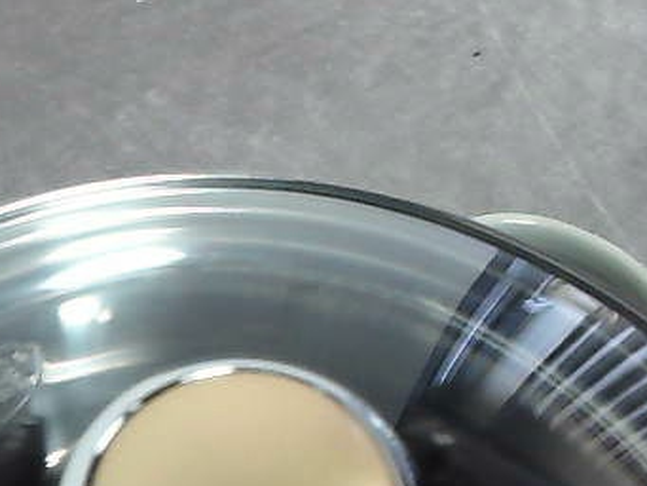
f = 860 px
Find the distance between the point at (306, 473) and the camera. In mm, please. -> 114 mm
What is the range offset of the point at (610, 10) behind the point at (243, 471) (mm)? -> 445 mm
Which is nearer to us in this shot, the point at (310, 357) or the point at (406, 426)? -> the point at (406, 426)
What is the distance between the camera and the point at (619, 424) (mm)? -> 183 mm
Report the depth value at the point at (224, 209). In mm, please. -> 205 mm
